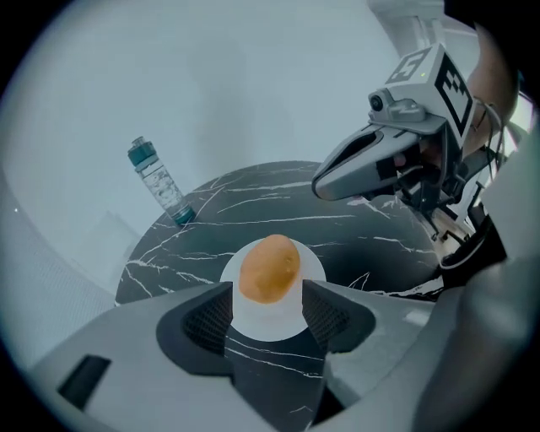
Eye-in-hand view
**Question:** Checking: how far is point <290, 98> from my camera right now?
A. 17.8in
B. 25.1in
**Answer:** A. 17.8in

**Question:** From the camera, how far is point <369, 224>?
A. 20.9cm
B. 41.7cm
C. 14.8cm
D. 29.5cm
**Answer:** A. 20.9cm

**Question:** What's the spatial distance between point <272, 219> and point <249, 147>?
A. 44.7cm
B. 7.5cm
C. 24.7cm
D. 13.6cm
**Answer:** A. 44.7cm

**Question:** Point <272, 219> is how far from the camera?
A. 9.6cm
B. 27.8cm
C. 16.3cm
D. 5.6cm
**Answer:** B. 27.8cm

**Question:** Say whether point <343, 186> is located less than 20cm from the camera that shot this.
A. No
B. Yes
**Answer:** B. Yes

